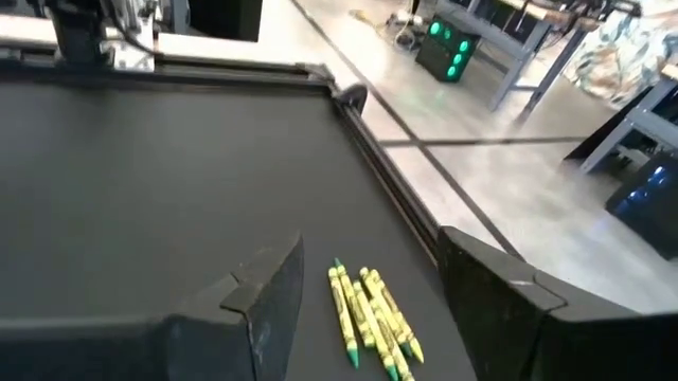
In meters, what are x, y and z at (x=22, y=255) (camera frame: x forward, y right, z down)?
(0.279, -0.258, 0.056)

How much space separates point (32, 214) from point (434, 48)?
348.0 cm

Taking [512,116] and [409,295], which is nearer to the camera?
[409,295]

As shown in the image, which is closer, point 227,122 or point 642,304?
point 227,122

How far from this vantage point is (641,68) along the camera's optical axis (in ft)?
11.985

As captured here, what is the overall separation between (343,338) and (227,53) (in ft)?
1.791

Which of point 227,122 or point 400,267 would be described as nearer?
point 400,267

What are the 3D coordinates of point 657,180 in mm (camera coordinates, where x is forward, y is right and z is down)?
(2135, 2008, -43)

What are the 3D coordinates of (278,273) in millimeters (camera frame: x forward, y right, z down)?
(77, -13, 19)

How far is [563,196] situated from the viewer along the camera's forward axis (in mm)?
2276

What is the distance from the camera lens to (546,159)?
2619 millimetres

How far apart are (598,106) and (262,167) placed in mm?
4777

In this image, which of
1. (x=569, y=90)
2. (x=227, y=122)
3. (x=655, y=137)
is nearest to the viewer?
(x=227, y=122)

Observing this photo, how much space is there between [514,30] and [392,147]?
1741mm

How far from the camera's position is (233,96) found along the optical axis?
1.761 ft

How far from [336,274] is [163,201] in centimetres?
19.4

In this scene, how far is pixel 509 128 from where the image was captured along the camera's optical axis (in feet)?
9.383

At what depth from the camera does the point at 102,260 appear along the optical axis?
292 millimetres

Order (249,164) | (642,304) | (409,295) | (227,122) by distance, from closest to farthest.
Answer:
1. (409,295)
2. (249,164)
3. (227,122)
4. (642,304)

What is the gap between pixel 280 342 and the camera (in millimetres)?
77

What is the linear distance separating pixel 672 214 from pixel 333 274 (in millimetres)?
2663

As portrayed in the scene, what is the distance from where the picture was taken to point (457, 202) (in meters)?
1.922

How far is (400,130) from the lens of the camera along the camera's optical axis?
236.5 cm
